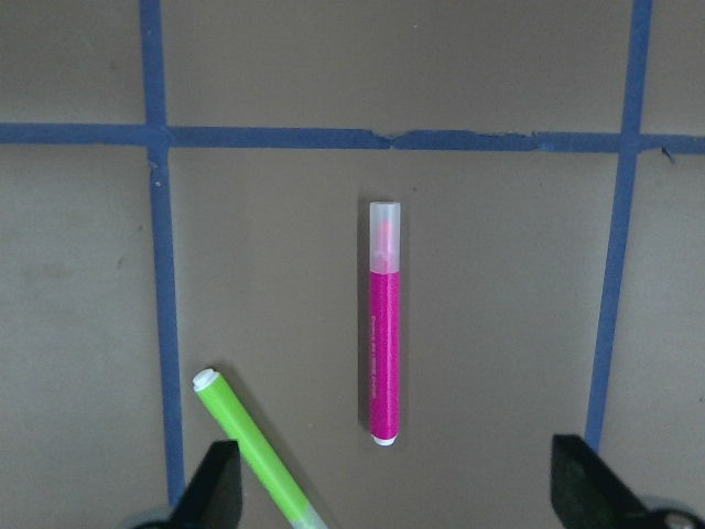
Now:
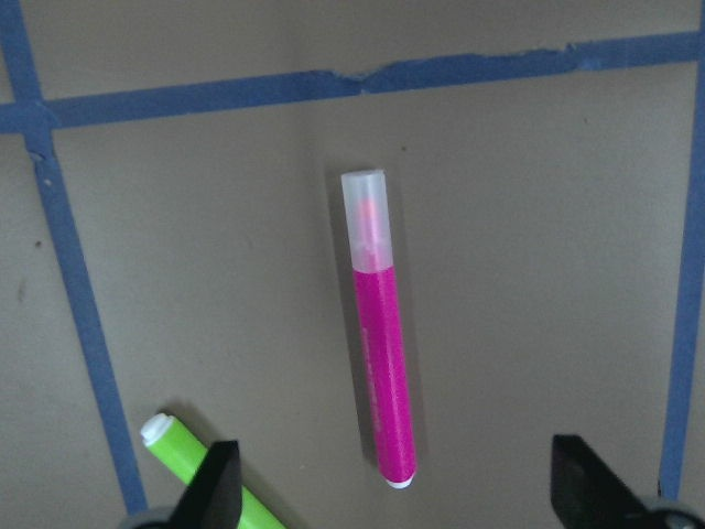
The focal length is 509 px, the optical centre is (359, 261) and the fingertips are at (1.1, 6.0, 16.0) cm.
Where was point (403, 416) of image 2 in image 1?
[393, 388]
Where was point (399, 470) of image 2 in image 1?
[386, 430]
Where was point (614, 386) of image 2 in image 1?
[550, 383]
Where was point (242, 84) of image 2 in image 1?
[310, 132]
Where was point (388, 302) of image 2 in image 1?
[392, 297]
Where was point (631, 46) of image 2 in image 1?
[574, 138]
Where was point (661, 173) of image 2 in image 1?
[591, 227]
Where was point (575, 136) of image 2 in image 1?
[533, 194]
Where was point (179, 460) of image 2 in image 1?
[219, 405]
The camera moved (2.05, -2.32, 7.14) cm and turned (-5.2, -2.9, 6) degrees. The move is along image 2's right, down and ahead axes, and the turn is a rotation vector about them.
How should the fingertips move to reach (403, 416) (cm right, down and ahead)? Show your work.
Match in image 1: (393, 388)
Lens distortion: small
Without the rotation = (393, 388) rotated by (5.2, 2.9, -6) degrees = (429, 335)
Shift in y = 335 - 416 = -81 px
Pixels from centre = 335 - 261 = 74 px
Depth = (focal length · move down - pixels from centre · move ahead) / shift = (509 · (-2.32) - 74 · 7.14) / (-81) = (-1180.88 - 528.36) / (-81) = -1709.24 / (-81) = 21.1 cm
Right of the camera = (x - centre x) · depth / focal length = (403 - 359) · 21.1 / 509 = 1.8 cm
Down from the camera = (y - centre y) · depth / focal length = (416 - 261) · 21.1 / 509 = 6.4 cm
From the fingertips = (right, down, depth) - fingertips = (1.8, 6.4, 21.1) - (1.1, 6.0, 16.0) = (0.7, 0.4, 5.1) cm
If I closed now, would that point be between the fingertips? no
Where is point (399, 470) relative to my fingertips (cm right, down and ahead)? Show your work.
Match in image 1: (386, 430)
Lens distortion: small
Without the rotation = (386, 430) rotated by (5.2, 2.9, -6) degrees = (426, 376)
Shift in y = 376 - 470 = -94 px
Pixels from centre = 376 - 261 = 115 px
Depth = (focal length · move down - pixels from centre · move ahead) / shift = (509 · (-2.32) - 115 · 7.14) / (-94) = (-1180.88 - 821.1) / (-94) = -2001.98 / (-94) = 21.3 cm
Right of the camera = (x - centre x) · depth / focal length = (399 - 359) · 21.3 / 509 = 1.7 cm
Down from the camera = (y - centre y) · depth / focal length = (470 - 261) · 21.3 / 509 = 8.7 cm
From the fingertips = (right, down, depth) - fingertips = (1.7, 8.7, 21.3) - (1.1, 6.0, 16.0) = (0.6, 2.7, 5.3) cm
If I closed now, would that point be between the fingertips? no
